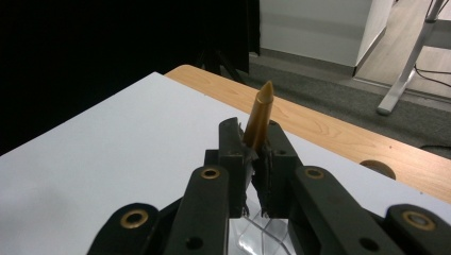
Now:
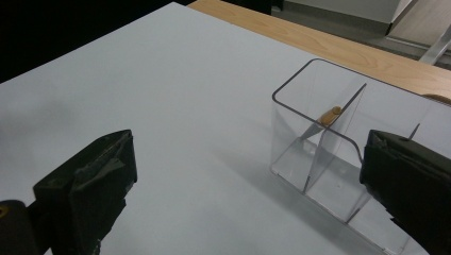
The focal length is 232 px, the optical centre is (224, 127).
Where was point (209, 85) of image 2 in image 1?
[184, 159]
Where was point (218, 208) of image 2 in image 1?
out of view
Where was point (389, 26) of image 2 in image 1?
[354, 68]
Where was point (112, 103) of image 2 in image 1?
[96, 180]
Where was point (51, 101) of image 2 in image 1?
[39, 179]
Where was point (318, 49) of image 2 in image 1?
[280, 117]
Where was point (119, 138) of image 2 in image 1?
on the gripper
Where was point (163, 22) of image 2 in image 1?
[145, 94]
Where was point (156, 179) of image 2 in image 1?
out of view
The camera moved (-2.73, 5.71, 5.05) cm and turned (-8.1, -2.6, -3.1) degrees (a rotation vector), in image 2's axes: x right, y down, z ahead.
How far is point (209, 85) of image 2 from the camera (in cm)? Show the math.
Same point in image 1: (184, 159)
Lens distortion: small
Corrected for the turn = (184, 159) rotated by (8.1, 2.6, 3.1) degrees = (194, 124)
Parallax in y = 124 - 85 = 39 px
Pixels from centre = 124 - 127 = -3 px
Depth = (focal length * move down - pixels from centre * move ahead) / parallax = (232 * 5.71 - (-3) * 5.05) / 39 = (1324.72 - (-15.15)) / 39 = 1339.87 / 39 = 34.4 cm
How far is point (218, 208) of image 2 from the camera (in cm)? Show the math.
Same point in image 1: out of view, so can't triangulate
Estimated depth: about 22.0 cm
